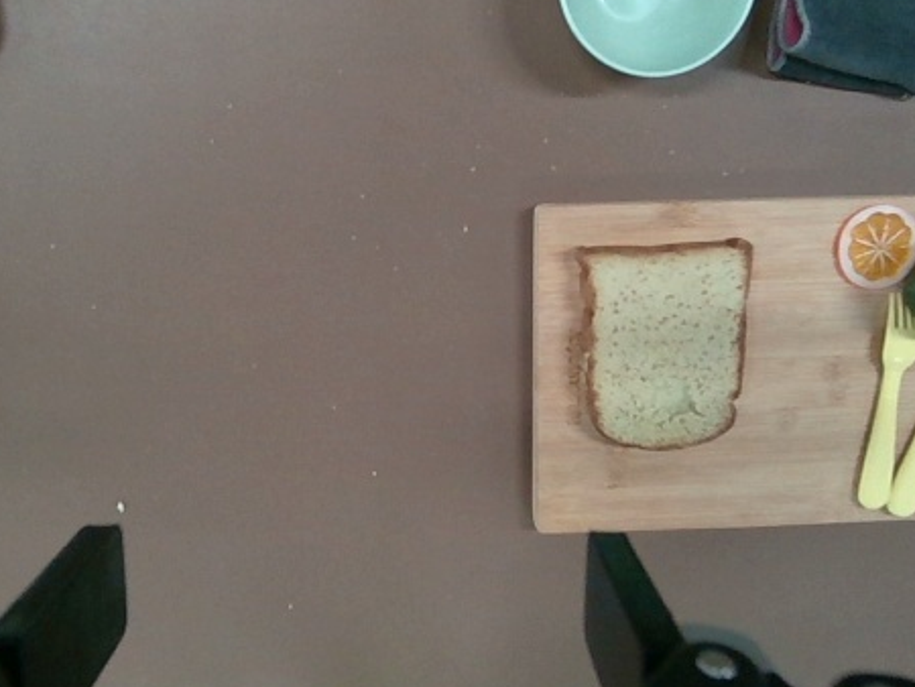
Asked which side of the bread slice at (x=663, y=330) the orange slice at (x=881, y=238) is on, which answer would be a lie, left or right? Left.
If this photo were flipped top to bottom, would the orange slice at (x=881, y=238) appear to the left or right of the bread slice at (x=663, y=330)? Right.
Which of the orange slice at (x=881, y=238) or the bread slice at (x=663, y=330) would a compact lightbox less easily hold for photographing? The bread slice.
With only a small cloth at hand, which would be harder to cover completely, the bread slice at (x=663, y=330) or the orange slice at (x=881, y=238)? The bread slice.
